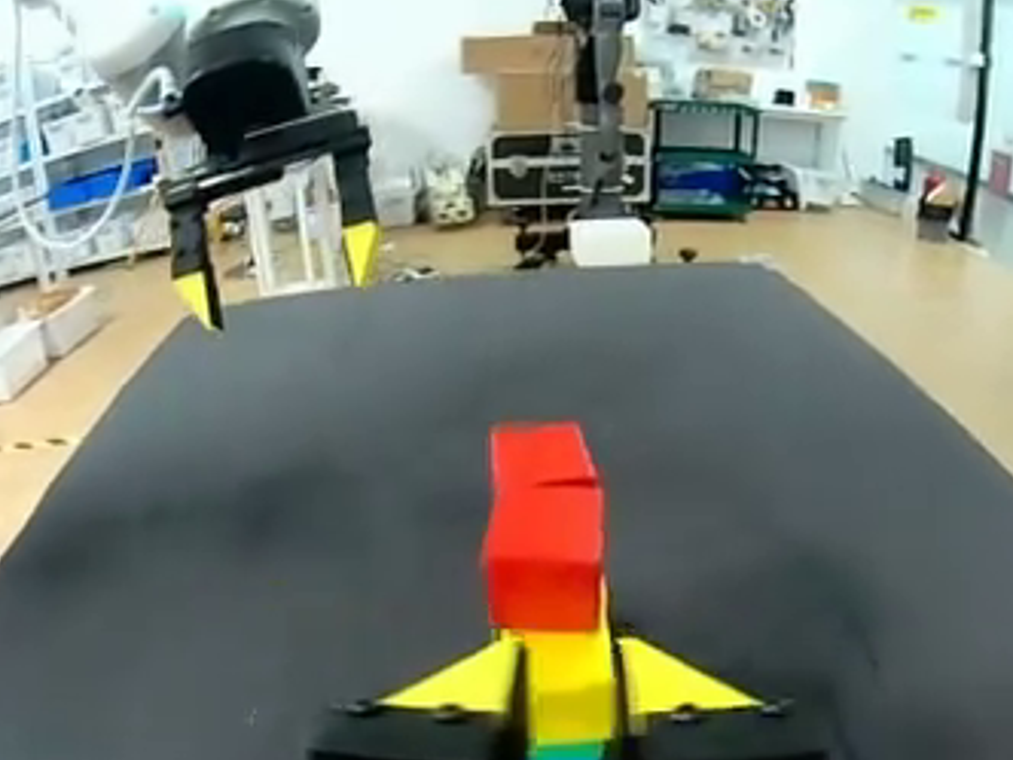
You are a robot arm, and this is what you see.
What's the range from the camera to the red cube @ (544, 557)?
15.7 cm.

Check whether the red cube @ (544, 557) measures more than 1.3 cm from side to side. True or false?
True.

